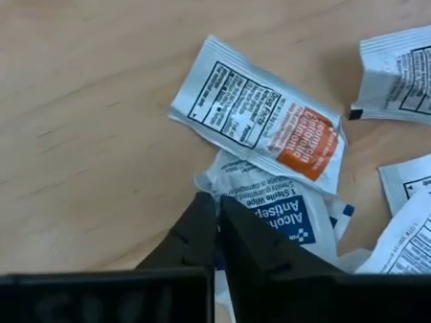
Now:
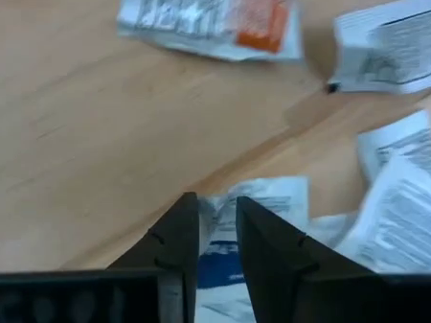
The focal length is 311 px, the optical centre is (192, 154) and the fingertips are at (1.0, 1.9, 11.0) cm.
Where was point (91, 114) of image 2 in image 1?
[102, 129]
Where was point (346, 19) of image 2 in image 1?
[372, 43]
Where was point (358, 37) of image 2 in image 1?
[384, 63]
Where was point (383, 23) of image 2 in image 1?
[414, 48]
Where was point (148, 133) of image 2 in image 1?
[157, 151]
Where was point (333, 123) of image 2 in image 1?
[353, 151]
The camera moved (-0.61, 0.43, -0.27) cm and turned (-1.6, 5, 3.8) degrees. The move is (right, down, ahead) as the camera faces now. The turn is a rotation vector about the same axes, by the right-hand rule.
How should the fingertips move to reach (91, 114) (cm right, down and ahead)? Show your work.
In image 1: (102, 129)
Lens distortion: small
With the camera's turn undone = (102, 129) rotated by (1.6, -5, -3.8) degrees = (70, 126)
Shift in x = 70 − 91 = -21 px
Pixels from centre = 70 − 192 = -122 px
Depth = (focal length × move right − pixels from centre × move ahead) / shift = (311 × (-0.61) − (-122) × (-0.27)) / (-21) = (-189.71 − 32.94) / (-21) = -222.65 / (-21) = 10.6 cm
Right of the camera = (x − centre x) × depth / focal length = (91 − 192) × 10.6 / 311 = -3.4 cm
Down from the camera = (y − centre y) × depth / focal length = (114 − 154) × 10.6 / 311 = -1.4 cm
From the fingertips = (right, down, depth) − fingertips = (-3.4, -1.4, 10.6) − (1.0, 1.9, 11.0) = (-4.4, -3.3, -0.4) cm
Would closing now pinch that exact spot? no
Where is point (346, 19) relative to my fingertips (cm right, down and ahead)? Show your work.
In image 1: (372, 43)
Lens distortion: small
With the camera's turn undone = (372, 43) rotated by (1.6, -5, -3.8) degrees = (331, 28)
Shift in x = 331 − 346 = -15 px
Pixels from centre = 331 − 192 = 139 px
Depth = (focal length × move right − pixels from centre × move ahead) / shift = (311 × (-0.61) − 139 × (-0.27)) / (-15) = (-189.71 − (-37.53)) / (-15) = -152.18 / (-15) = 10.1 cm
Right of the camera = (x − centre x) × depth / focal length = (346 − 192) × 10.1 / 311 = 5.0 cm
Down from the camera = (y − centre y) × depth / focal length = (19 − 154) × 10.1 / 311 = -4.4 cm
From the fingertips = (right, down, depth) − fingertips = (5.0, -4.4, 10.1) − (1.0, 1.9, 11.0) = (4.0, -6.3, -0.9) cm
Would closing now pinch that exact spot? no
